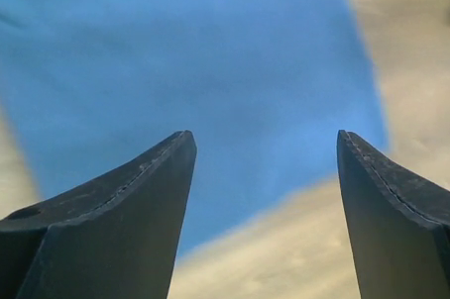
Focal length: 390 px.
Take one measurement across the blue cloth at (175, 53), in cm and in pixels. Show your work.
Physical span ≈ 26.6 cm
Edges: (1, 106), (346, 2)
Apparent span = √((346 - 1)² + (106 - 2)²) = 360 px
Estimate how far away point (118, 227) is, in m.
0.08
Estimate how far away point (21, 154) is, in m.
0.22
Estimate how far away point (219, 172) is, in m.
0.29
